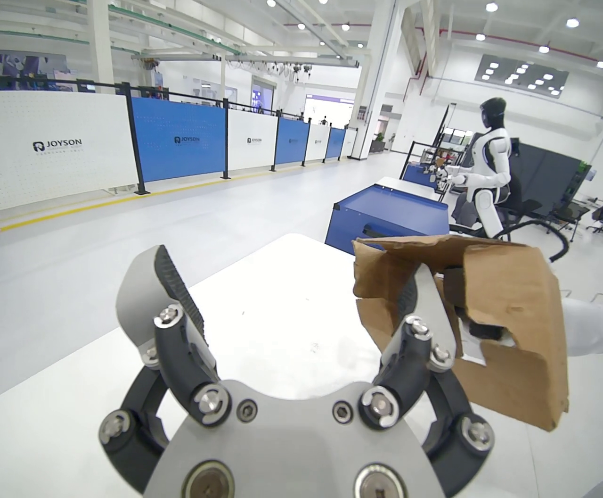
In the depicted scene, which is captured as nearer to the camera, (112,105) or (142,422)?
(142,422)

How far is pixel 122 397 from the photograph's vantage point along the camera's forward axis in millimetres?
307

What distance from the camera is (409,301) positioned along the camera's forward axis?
0.331 feet

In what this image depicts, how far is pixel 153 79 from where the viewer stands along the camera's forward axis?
15.257 feet

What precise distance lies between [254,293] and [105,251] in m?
1.691

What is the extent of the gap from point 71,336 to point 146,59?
6043 mm

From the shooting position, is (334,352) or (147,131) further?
(147,131)

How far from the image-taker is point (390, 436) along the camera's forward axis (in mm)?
54

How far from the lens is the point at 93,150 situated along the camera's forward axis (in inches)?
81.28

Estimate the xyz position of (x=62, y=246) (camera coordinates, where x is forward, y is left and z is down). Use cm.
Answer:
(158.1, 172.9, -6.1)

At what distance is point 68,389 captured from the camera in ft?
0.974

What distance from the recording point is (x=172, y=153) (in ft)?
8.996

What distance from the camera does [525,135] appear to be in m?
5.642

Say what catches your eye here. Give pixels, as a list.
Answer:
- carton (511, 325)

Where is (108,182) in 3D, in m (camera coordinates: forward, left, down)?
(2.279, 1.955, -0.765)

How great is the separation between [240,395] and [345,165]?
6563 mm

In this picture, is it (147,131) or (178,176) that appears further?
(178,176)

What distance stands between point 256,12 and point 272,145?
3.914 metres
